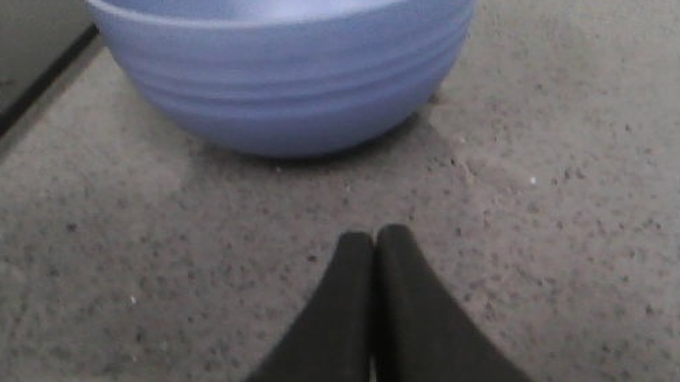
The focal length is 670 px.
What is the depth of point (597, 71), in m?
0.305
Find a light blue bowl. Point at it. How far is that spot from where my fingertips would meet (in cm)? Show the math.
Where the fingertips would meet: pixel (382, 279), depth ≈ 11.7 cm
Light blue bowl: pixel (286, 29), depth ≈ 18.7 cm
Forward = object depth − fingertip depth = 18.7 − 11.7 = 7.0 cm
Right of the fingertips ≈ -2.7 cm
Down from the fingertips ≈ -5.1 cm
Straight-line distance = √(forward² + right² + down²) = √(7.0² + (-2.7)² + (-5.1)²) = 9.1 cm
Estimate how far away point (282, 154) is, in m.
0.235
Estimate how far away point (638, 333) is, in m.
0.178
